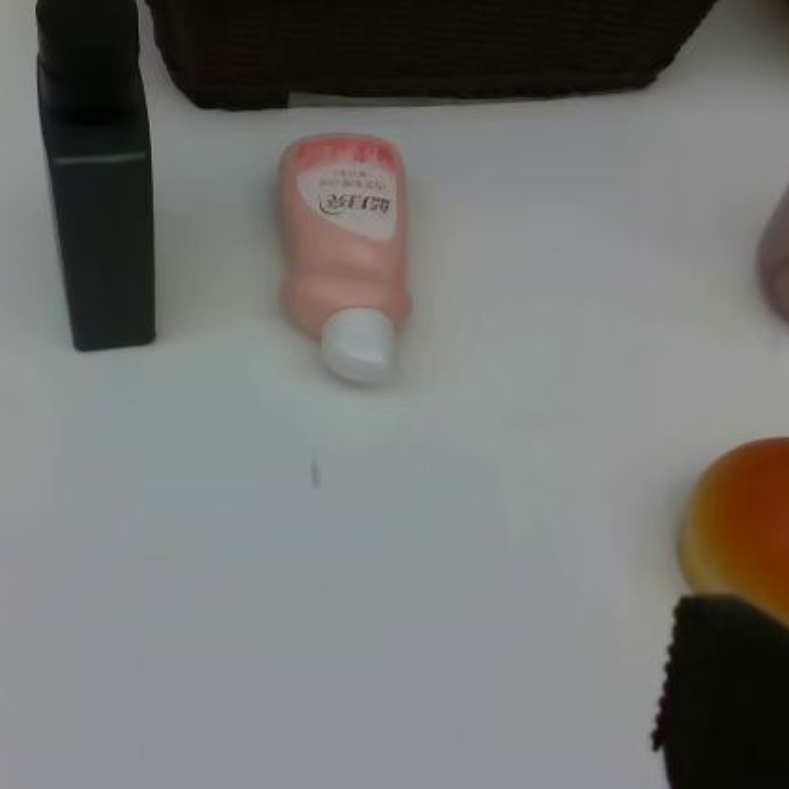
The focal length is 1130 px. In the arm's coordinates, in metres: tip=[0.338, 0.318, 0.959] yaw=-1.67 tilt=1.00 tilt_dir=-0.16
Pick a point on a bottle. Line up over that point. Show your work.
Bottle: pixel (88, 75)
Going straight down, the gripper lands: below the picture
Offset right in the picture ≈ -0.046 m
Offset up in the picture ≈ 0.234 m
Picture right, in the arm's axes = (cos(yaw), sin(yaw)) = (cos(-1.67), sin(-1.67)) = (-0.099, -0.995)
Picture up, in the arm's axes = (-sin(yaw), cos(yaw)) = (0.995, -0.099)
Move = offset right × picture right + offset up × picture up = -0.046 × (-0.099, -0.995) + 0.234 × (0.995, -0.099) = (0.237, 0.023) m
Goal = tip + move = (0.338, 0.318) + (0.237, 0.023) = (0.575, 0.341) m
Length of the move = √(0.237² + 0.023²) = 0.238 m
Lined up before the move (within 0.02 m)? 0.238 ≥ 0.02, so no
